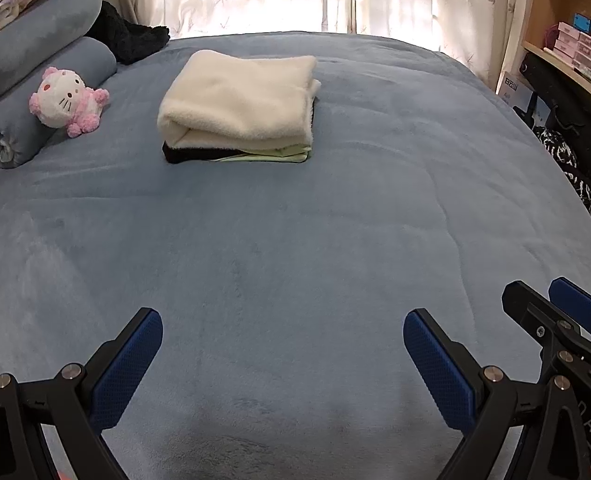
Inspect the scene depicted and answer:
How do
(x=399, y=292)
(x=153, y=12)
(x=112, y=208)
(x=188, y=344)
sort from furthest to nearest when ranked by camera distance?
1. (x=153, y=12)
2. (x=112, y=208)
3. (x=399, y=292)
4. (x=188, y=344)

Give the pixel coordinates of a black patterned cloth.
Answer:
[585,184]

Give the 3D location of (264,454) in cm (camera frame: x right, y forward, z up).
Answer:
(-2.4, 19.7, -18.4)

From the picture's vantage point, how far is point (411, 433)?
0.20 meters

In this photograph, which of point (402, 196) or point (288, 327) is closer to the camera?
point (288, 327)

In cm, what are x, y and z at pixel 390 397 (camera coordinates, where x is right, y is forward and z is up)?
(9.0, 23.1, -14.7)

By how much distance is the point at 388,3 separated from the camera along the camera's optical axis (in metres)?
0.93

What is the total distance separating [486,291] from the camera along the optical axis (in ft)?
1.03

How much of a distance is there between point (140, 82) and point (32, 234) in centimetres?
60.9

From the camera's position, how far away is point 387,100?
637 millimetres

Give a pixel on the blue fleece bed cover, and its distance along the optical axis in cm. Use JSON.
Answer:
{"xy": [281, 240], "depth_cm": 35.7}

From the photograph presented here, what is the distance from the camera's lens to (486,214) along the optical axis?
404mm

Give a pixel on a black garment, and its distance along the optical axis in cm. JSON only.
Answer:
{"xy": [132, 35], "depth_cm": 85.1}

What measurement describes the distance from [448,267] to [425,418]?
197mm

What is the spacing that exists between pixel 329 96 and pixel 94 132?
1.930 feet

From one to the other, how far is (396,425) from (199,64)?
0.63 m

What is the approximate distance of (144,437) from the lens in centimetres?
18.8

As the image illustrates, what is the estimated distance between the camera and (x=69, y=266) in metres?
0.32

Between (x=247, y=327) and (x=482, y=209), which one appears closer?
(x=247, y=327)

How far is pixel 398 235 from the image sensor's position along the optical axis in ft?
1.21
